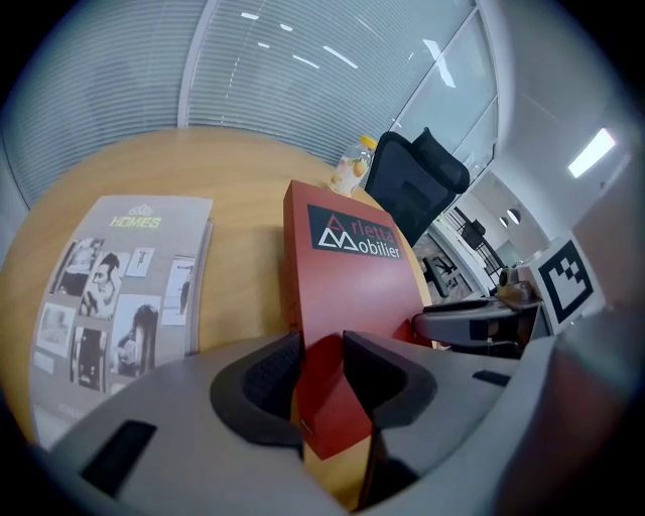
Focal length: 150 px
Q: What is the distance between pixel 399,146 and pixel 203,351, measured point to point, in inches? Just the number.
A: 32.9
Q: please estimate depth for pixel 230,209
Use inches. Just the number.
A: 8.4
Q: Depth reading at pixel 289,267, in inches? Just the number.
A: 4.9
